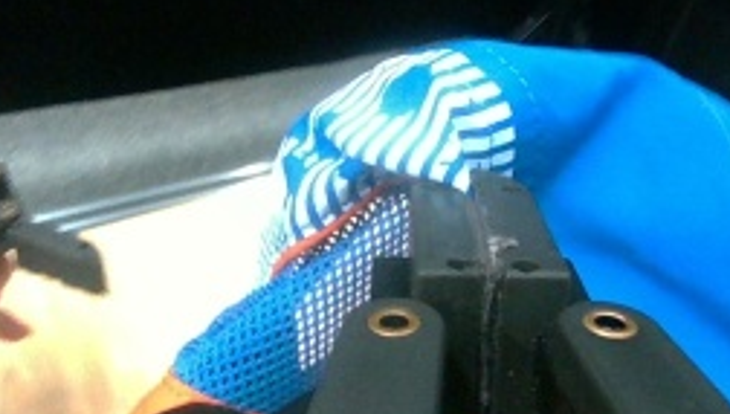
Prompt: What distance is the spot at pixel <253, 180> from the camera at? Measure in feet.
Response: Roughly 1.7 feet.

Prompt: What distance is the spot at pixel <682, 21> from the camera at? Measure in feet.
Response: Roughly 4.5 feet.

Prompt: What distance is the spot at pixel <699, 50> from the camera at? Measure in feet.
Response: Roughly 4.5 feet.

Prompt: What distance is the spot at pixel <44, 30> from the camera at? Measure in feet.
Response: Roughly 3.5 feet.

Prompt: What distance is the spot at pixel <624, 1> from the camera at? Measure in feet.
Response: Roughly 4.8 feet.

